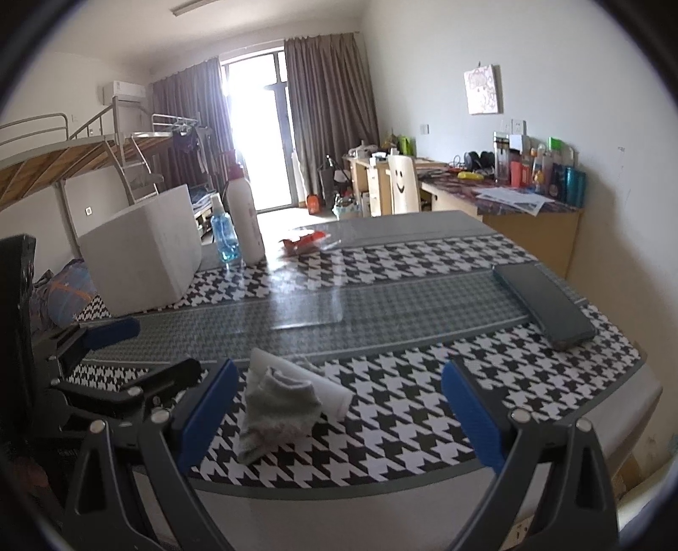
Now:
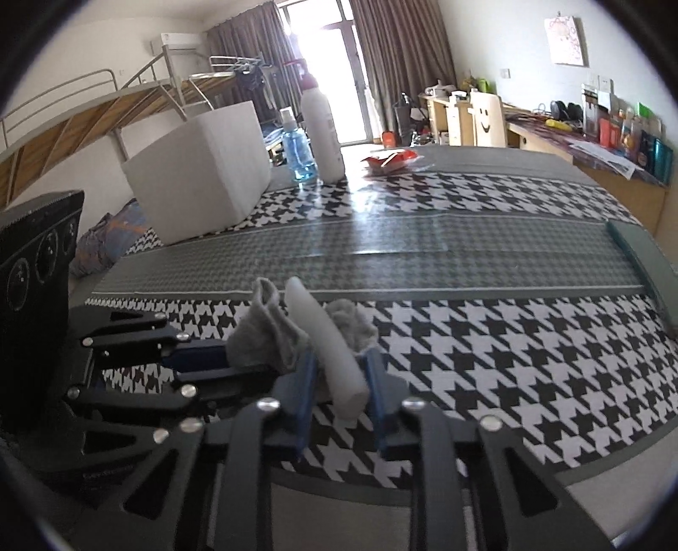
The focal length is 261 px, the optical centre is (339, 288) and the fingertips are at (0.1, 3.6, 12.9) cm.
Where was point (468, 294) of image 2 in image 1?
[355, 353]
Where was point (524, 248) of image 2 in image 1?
[407, 309]
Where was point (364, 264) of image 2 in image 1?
[277, 337]
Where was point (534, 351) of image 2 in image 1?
[407, 387]
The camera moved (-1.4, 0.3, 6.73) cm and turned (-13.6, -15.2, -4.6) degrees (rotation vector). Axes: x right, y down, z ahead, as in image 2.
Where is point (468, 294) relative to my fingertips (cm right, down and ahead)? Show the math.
Same point in image 1: (355, 353)
Lens distortion: too large to triangulate
Depth: about 16.0 cm
Right of the camera: about 8.7 cm
Down from the camera: about 0.4 cm
From the fingertips = (right, down, depth) - fingertips = (8.7, 0.4, 16.0) - (0.1, 3.6, 12.9) = (8.6, -3.2, 3.1) cm
Between the fingers? no
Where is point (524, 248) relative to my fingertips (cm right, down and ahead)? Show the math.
Same point in image 1: (407, 309)
Lens distortion: too large to triangulate
Depth: about 17.9 cm
Right of the camera: about 15.8 cm
Down from the camera: about -3.5 cm
From the fingertips = (right, down, depth) - fingertips = (15.8, -3.5, 17.9) - (0.1, 3.6, 12.9) = (15.7, -7.1, 5.0) cm
Between the fingers? no
